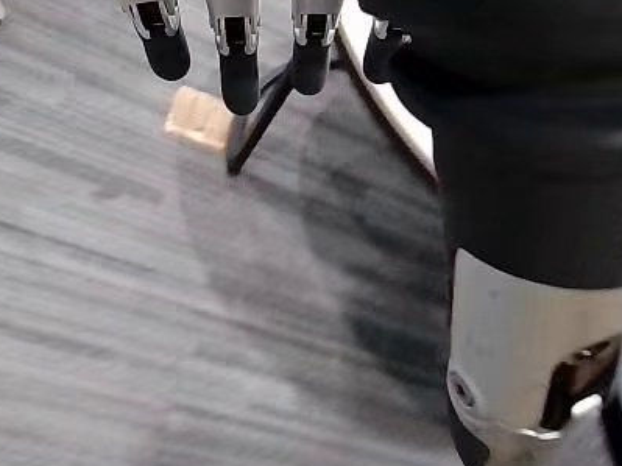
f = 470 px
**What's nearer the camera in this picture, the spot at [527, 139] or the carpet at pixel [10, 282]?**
the spot at [527, 139]

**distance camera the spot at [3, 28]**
approx. 68.4cm

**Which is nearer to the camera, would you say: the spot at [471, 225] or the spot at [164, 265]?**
the spot at [471, 225]

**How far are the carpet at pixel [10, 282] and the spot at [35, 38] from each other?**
approx. 38.9cm

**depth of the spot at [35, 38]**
approx. 69.7cm

